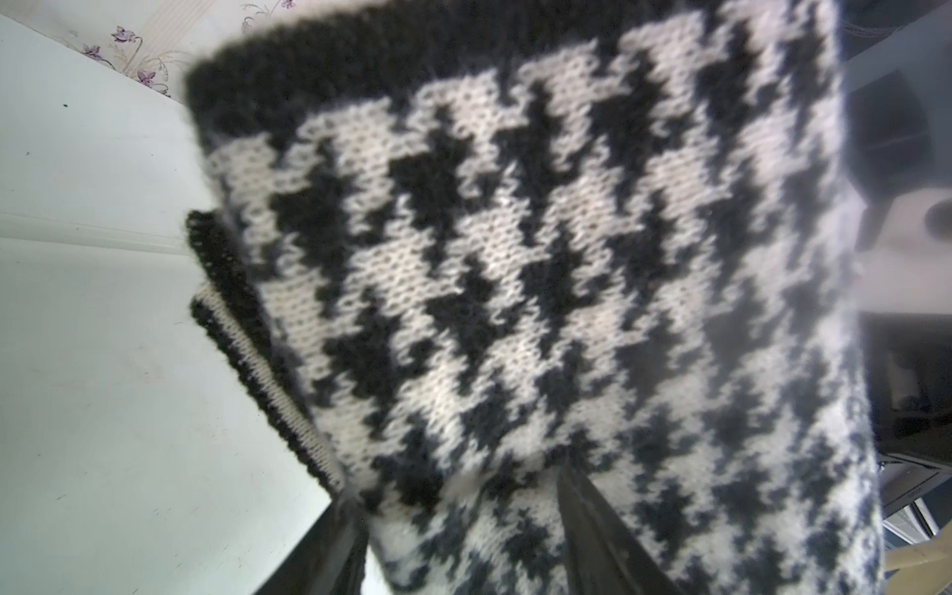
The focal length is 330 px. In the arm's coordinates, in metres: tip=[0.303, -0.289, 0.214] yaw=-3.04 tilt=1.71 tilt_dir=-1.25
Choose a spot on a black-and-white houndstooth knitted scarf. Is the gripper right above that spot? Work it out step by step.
Black-and-white houndstooth knitted scarf: pixel (523, 253)
Going straight down, the gripper lands at: (470, 482)
Error right in the image ≈ -0.046 m (measured in the arm's xy plane; from this camera angle, the point appears right of the landing spot)
Error up in the image ≈ -0.011 m (measured in the arm's xy plane; from this camera angle, the point appears above the landing spot)
Image right, in the arm's axes = (cos(yaw), sin(yaw)) = (cos(-3.04), sin(-3.04)) = (-0.995, -0.101)
Image up, in the arm's axes = (-sin(yaw), cos(yaw)) = (0.101, -0.995)
Move = error right · image right + error up · image up = -0.046 · (-0.995, -0.101) + (-0.011) · (0.101, -0.995) = (0.045, 0.016) m
New position = tip + move = (0.303, -0.289) + (0.045, 0.016) = (0.348, -0.273) m
Distance to move = √(0.045² + 0.016²) = 0.048 m
Lined up (within 0.02 m)? 0.048 ≥ 0.02, so no
